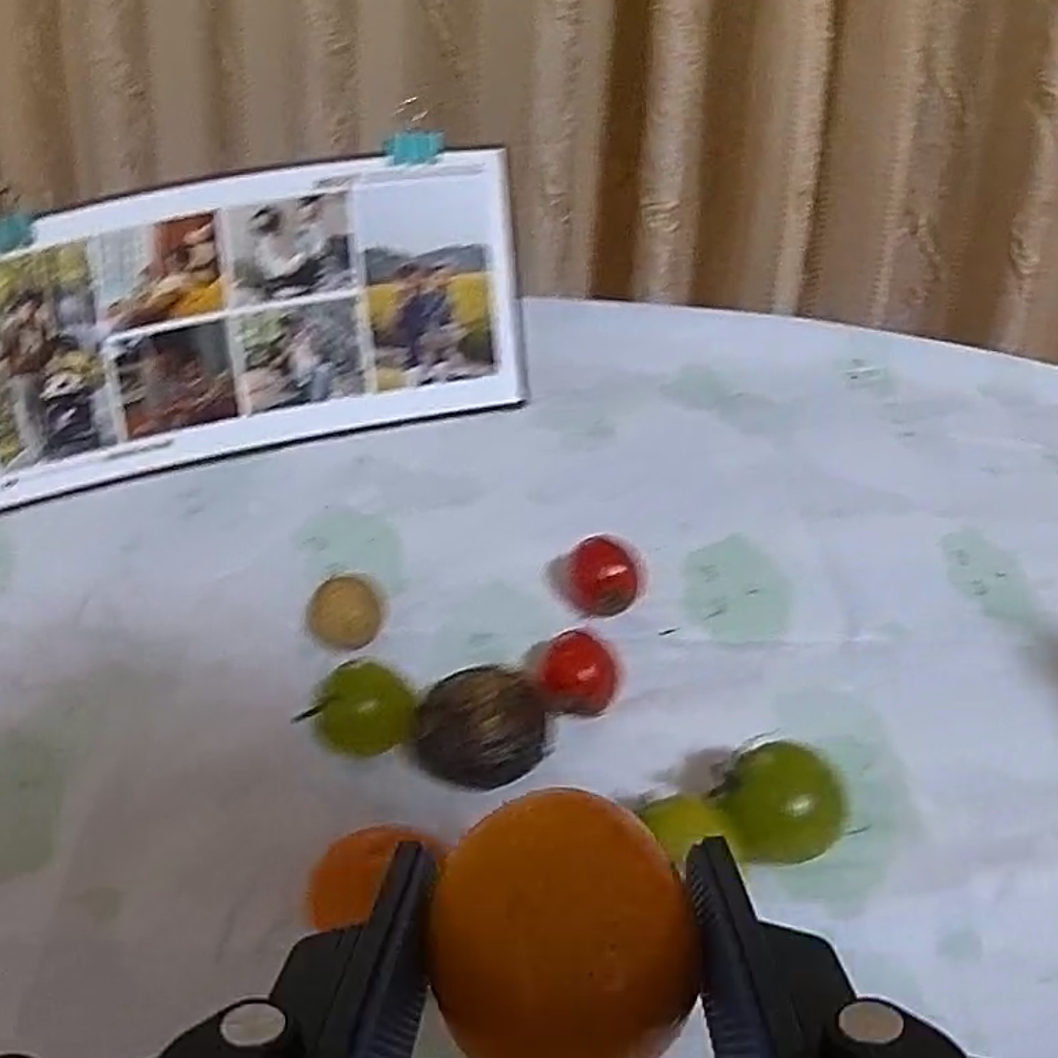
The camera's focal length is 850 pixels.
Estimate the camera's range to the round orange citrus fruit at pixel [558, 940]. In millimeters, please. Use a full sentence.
The round orange citrus fruit at pixel [558, 940] appears at a camera distance of 96 millimeters.

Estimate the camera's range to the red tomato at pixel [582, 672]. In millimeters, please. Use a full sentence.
The red tomato at pixel [582, 672] appears at a camera distance of 263 millimeters.

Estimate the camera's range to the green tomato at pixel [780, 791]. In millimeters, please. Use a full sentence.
The green tomato at pixel [780, 791] appears at a camera distance of 216 millimeters.

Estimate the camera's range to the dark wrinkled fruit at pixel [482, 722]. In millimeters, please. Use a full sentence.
The dark wrinkled fruit at pixel [482, 722] appears at a camera distance of 240 millimeters.

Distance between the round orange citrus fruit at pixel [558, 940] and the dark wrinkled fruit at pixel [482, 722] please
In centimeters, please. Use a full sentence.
Measured in 3D, the distance from the round orange citrus fruit at pixel [558, 940] to the dark wrinkled fruit at pixel [482, 722] is 14.7 centimeters.

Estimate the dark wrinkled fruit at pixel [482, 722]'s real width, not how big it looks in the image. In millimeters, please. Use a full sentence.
To grasp the dark wrinkled fruit at pixel [482, 722], the gripper must open about 38 millimeters.

